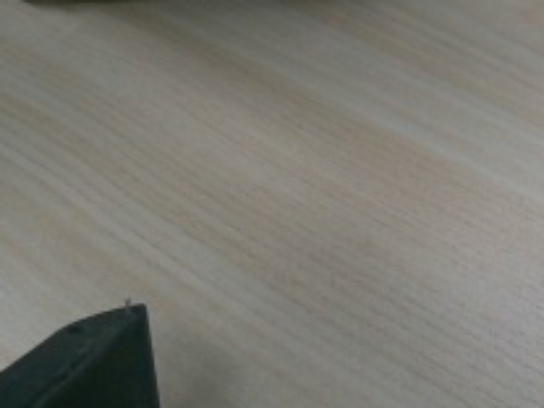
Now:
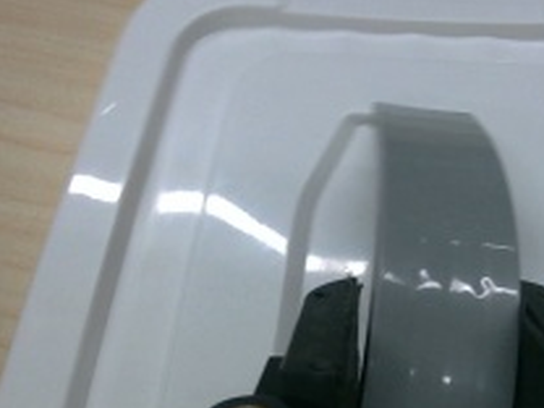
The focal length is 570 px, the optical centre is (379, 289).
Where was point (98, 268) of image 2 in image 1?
out of view
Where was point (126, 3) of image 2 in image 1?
out of view
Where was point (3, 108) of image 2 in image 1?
out of view
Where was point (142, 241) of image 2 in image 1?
out of view
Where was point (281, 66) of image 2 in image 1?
out of view
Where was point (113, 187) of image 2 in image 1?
out of view
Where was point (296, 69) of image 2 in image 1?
out of view
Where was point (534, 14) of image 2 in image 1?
out of view
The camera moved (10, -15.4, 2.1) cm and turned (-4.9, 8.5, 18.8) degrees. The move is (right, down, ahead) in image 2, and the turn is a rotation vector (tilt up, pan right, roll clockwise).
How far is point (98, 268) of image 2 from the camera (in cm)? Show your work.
Match in image 1: out of view, so can't triangulate
Depth by eye ≈ 14.3 cm
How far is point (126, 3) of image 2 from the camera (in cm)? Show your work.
Match in image 1: out of view, so can't triangulate
Depth by eye ≈ 18.1 cm
